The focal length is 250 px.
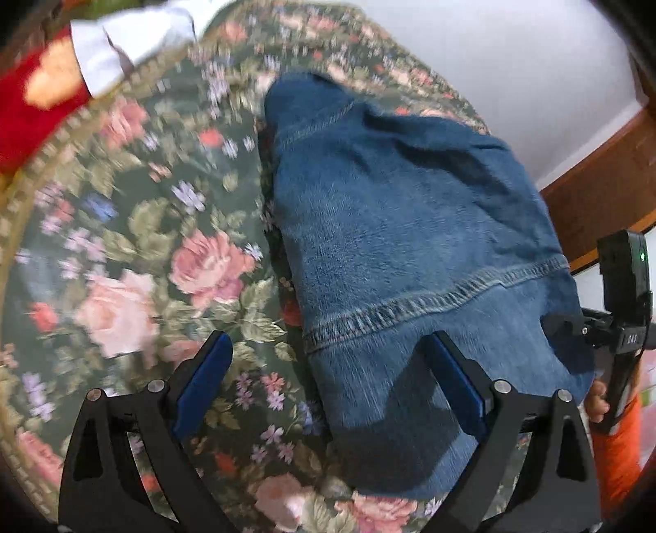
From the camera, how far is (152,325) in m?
0.122

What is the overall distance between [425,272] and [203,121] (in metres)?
0.215

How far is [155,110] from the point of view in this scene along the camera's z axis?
14.9 centimetres

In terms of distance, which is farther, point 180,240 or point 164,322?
point 180,240

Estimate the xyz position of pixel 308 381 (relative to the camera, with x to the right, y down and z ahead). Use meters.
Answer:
(-0.015, 0.087, 0.171)

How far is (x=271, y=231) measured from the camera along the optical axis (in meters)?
0.198

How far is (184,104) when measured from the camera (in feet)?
0.538

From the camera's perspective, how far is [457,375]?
82 millimetres

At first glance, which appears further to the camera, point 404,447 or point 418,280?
point 418,280

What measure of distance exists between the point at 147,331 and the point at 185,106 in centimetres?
18.8

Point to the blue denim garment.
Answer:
[402, 229]

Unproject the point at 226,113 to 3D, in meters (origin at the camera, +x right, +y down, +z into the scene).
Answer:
(-0.094, -0.137, 0.186)

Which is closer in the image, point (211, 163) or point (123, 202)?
point (123, 202)

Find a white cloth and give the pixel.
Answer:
[131,41]

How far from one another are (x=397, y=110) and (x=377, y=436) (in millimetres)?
297

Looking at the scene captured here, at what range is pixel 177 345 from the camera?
130 mm

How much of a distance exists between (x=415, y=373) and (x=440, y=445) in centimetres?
4.4

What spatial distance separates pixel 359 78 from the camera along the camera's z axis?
348mm

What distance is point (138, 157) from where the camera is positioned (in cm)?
13.9
